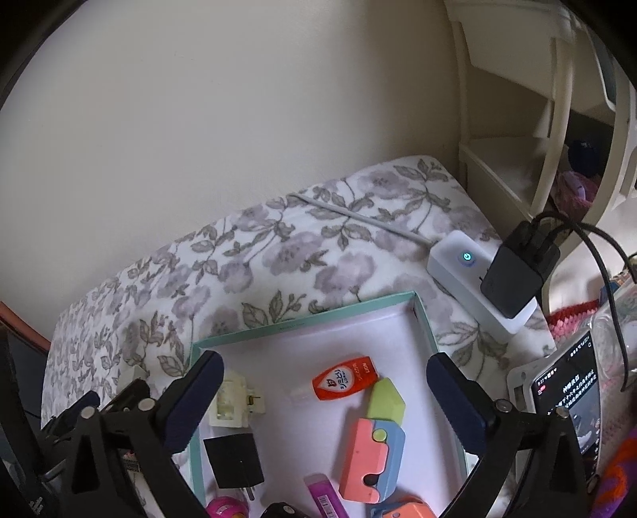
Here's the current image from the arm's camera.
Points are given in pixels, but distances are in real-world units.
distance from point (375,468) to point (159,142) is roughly 0.481 m
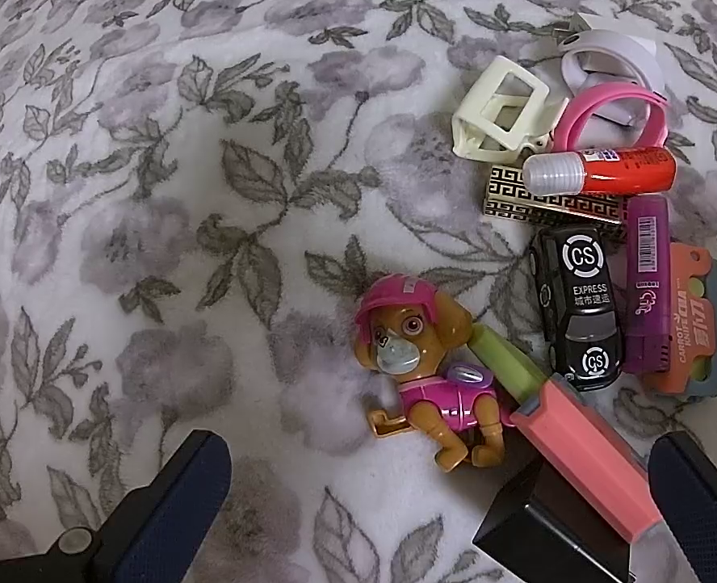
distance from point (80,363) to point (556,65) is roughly 0.313 m
